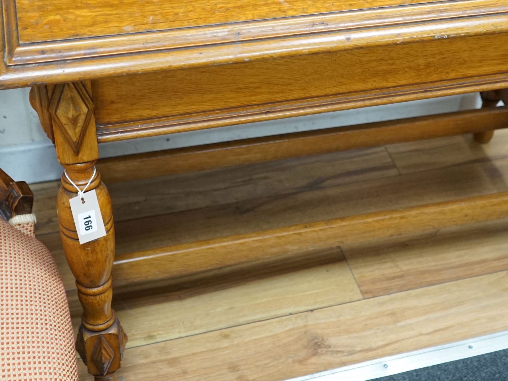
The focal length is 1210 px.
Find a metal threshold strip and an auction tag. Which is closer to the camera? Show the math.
Metal threshold strip: at (383, 367), depth ≈ 195.8 cm
Auction tag: at (87, 216), depth ≈ 160.2 cm
Comparison: 160.2 < 195.8
Answer: auction tag
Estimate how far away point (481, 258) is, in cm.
217.3
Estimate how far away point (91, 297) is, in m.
1.699
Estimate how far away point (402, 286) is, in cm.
210.2
